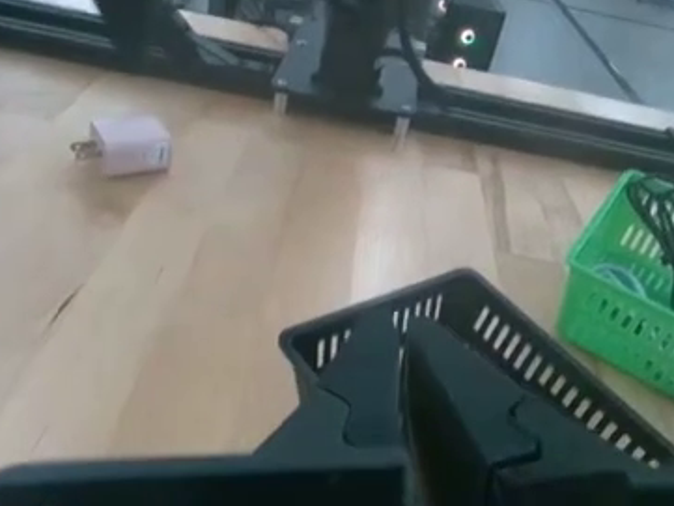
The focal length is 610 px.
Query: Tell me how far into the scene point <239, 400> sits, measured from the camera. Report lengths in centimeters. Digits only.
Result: 28.2
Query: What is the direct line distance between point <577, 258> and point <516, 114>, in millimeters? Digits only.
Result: 279
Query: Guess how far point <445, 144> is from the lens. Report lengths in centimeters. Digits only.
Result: 53.5
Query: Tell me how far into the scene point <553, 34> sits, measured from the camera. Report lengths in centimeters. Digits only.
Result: 368.6
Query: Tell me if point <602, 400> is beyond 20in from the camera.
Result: no
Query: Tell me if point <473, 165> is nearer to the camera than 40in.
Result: yes
